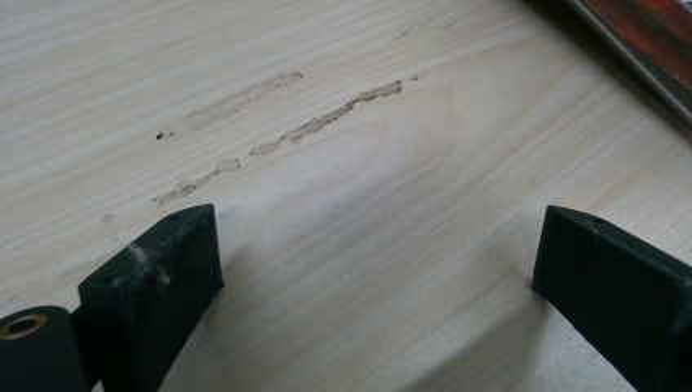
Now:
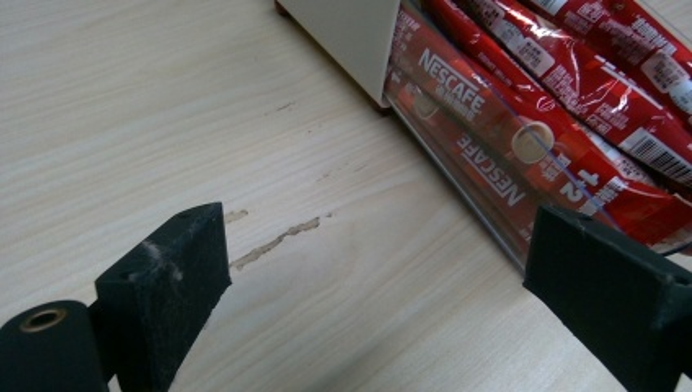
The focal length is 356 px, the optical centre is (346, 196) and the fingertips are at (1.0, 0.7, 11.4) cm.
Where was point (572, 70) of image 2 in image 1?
out of view
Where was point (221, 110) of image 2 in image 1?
out of view
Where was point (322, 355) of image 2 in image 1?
[424, 251]
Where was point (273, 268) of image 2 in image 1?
[343, 141]
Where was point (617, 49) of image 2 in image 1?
out of view
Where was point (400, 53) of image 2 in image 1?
out of view
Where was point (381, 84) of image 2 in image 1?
out of view
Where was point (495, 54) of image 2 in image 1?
out of view
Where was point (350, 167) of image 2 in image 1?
[436, 24]
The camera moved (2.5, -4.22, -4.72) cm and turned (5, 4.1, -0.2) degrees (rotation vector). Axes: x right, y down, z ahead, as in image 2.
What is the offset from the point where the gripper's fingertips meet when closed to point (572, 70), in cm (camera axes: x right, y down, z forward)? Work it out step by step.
Match in image 1: out of view, so can't triangulate
Depth by eye ≈ 15.2 cm
Right of the camera ≈ 9.8 cm
Down from the camera ≈ -5.4 cm
From the fingertips = (right, down, depth) - fingertips = (9.8, -5.4, 15.2) - (1.0, 0.7, 11.4) = (8.8, -6.1, 3.8) cm
Between the fingers? no
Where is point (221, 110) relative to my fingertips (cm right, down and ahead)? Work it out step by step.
Match in image 1: out of view, so can't triangulate
Depth by eye ≈ 21.9 cm
Right of the camera = (x - centre x) * depth / focal length = (221 - 346) * 21.9 / 356 = -7.7 cm
Down from the camera = (y - centre y) * depth / focal length = (110 - 196) * 21.9 / 356 = -5.3 cm
From the fingertips = (right, down, depth) - fingertips = (-7.7, -5.3, 21.9) - (1.0, 0.7, 11.4) = (-8.7, -6.0, 10.5) cm
Between the fingers? no
